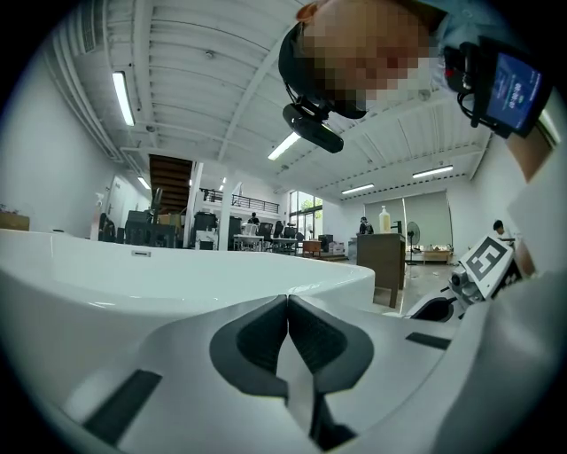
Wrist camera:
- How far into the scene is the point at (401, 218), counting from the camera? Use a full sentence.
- The camera sees the point at (401, 218) at a depth of 4.20 metres.
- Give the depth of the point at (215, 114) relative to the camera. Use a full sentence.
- The camera's distance to the point at (215, 114) comes out to 1.88 metres.
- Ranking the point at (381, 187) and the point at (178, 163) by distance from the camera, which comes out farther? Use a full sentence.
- Checking the point at (381, 187) against the point at (178, 163), the farther from the camera turns out to be the point at (381, 187).
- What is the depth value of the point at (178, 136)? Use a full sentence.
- The point at (178, 136) appears at a camera distance of 2.23 metres.
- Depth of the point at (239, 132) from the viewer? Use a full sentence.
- The depth at the point at (239, 132) is 2.41 metres.
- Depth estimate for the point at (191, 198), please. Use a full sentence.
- The point at (191, 198) lies at roughly 3.14 metres from the camera.
